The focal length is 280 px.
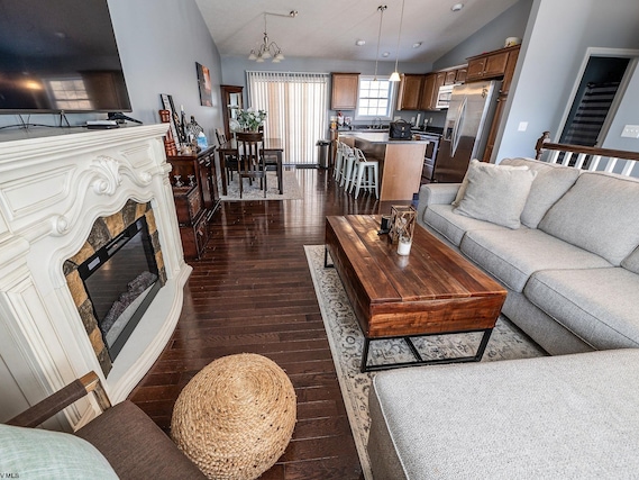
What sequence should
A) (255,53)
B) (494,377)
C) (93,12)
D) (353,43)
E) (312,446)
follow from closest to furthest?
(494,377)
(312,446)
(93,12)
(255,53)
(353,43)

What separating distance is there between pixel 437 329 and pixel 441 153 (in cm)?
506

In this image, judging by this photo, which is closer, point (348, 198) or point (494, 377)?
point (494, 377)

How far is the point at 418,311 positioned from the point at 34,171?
1639mm

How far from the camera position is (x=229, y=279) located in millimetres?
2311

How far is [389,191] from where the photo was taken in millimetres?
4588

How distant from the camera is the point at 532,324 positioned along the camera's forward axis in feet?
5.61

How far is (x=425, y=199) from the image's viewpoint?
2.83 m

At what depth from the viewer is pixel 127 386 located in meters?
1.34

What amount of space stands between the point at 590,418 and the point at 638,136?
388cm

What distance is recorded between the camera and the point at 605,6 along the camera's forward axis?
3477 millimetres

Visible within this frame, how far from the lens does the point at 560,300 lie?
152cm

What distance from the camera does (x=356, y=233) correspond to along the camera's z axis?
2019 mm

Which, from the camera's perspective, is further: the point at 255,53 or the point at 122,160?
the point at 255,53

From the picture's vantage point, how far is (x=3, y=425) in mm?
511

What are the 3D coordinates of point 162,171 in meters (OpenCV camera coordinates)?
(-1.15, -0.50, 1.94)

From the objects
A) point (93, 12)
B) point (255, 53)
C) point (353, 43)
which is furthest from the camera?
point (353, 43)

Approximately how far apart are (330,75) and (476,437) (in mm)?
7447

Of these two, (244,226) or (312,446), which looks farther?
(244,226)

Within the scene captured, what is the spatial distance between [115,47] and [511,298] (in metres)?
2.89

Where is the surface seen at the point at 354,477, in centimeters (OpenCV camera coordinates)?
(13, 93, 109)

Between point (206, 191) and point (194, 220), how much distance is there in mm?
726

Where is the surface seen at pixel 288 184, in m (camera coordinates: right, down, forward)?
(-0.64, -1.08, 5.37)
